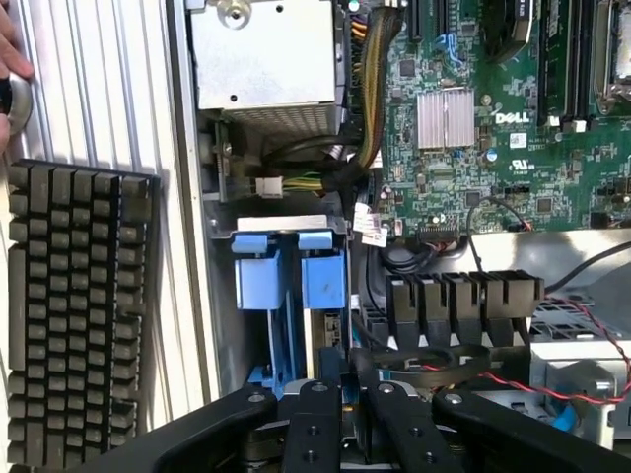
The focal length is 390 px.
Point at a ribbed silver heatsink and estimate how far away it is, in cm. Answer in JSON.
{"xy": [444, 119], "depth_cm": 30.5}
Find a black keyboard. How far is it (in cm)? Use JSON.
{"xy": [78, 316], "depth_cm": 34.1}
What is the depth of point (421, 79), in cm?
30.9
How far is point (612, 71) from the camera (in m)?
0.298
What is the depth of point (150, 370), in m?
0.378
